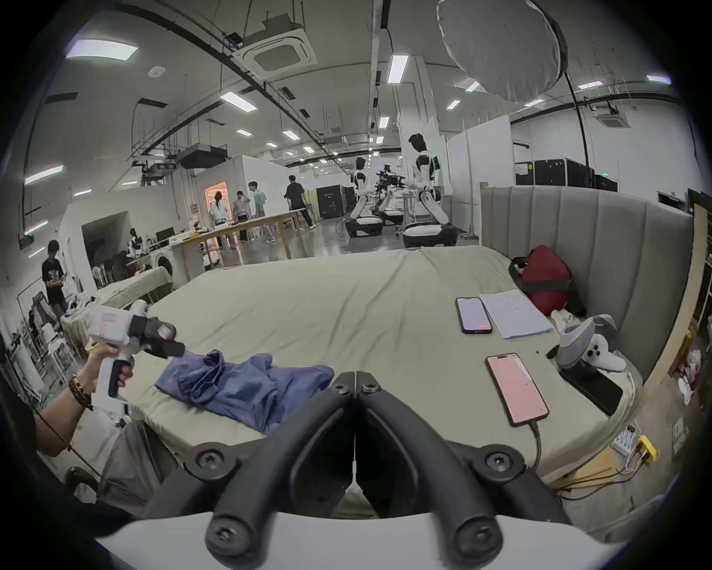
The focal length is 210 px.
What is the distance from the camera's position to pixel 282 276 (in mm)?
1002

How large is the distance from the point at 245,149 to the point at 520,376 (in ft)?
33.16

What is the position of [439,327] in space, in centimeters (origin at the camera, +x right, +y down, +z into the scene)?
(20.7, 10.5, 48.8)

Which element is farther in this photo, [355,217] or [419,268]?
[355,217]

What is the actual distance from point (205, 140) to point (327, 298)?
914.9 centimetres

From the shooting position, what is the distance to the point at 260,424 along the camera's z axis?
10.85 inches

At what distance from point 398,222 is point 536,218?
449.8 cm

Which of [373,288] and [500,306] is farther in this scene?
[373,288]

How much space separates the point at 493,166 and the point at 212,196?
831.2cm

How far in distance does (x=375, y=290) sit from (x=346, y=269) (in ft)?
0.94

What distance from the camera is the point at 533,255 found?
522mm

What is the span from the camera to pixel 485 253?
2.995ft

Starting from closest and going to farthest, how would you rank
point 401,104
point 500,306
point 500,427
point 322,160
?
point 500,427 < point 500,306 < point 401,104 < point 322,160

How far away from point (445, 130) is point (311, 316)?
945.4 centimetres

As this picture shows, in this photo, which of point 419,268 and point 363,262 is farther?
point 363,262

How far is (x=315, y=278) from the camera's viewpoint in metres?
0.92

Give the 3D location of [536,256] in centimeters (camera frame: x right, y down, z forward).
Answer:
(57.0, -9.0, 50.2)

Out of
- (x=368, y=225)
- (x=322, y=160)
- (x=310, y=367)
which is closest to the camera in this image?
(x=310, y=367)

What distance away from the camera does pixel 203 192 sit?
605.7 cm

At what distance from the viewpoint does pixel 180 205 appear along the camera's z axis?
550.6 cm

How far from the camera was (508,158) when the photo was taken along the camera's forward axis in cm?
177.7

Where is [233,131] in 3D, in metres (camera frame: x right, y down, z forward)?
(-5.083, -6.376, 6.188)

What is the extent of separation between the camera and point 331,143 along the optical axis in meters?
7.51
